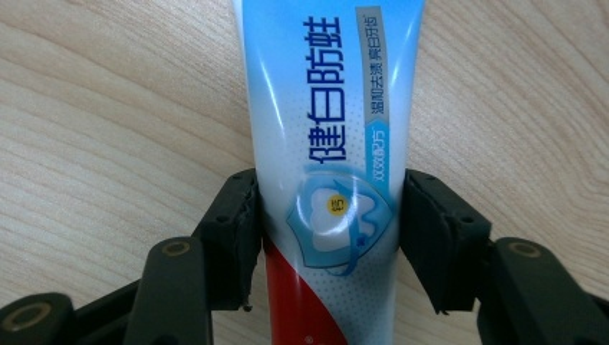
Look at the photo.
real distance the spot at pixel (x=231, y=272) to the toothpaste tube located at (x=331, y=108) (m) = 0.05
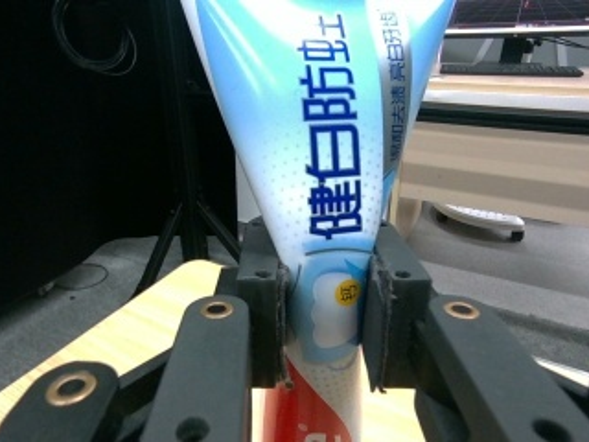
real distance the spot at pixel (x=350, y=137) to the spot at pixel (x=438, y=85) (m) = 1.28
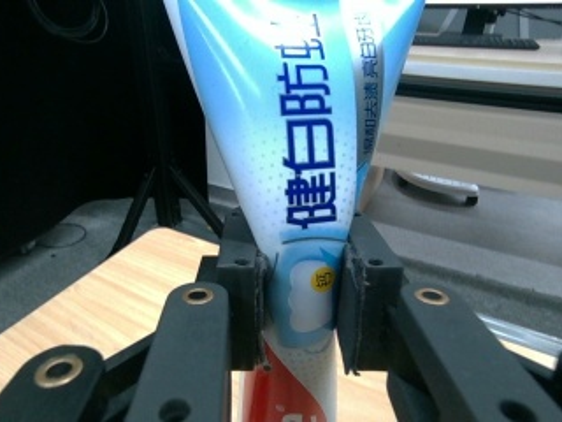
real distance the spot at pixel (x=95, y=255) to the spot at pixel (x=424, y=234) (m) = 1.33
